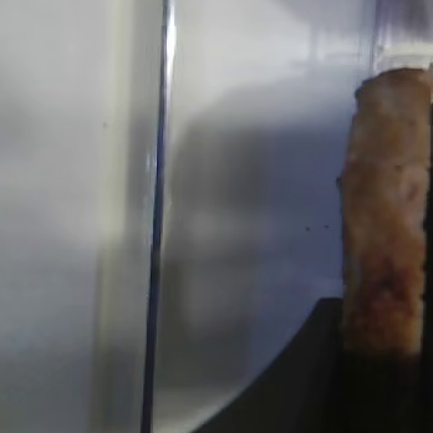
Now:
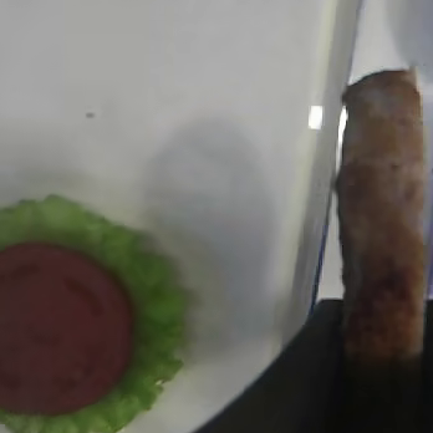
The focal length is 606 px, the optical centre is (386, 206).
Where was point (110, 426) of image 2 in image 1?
out of view
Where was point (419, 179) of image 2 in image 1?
moved
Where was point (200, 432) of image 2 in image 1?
on the gripper
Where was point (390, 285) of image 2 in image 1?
moved
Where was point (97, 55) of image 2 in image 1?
out of view
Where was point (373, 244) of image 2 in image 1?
moved
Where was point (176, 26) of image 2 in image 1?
out of view
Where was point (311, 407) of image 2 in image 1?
on the gripper
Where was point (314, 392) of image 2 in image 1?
on the gripper
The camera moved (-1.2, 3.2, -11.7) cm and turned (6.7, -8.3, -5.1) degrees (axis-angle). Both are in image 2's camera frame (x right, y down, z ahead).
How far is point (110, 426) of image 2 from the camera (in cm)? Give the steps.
Match in image 1: out of view, so can't triangulate
Estimated depth: about 29.0 cm
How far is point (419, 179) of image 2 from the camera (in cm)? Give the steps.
Match in image 1: it moved, so can't triangulate
Estimated depth: about 9.8 cm
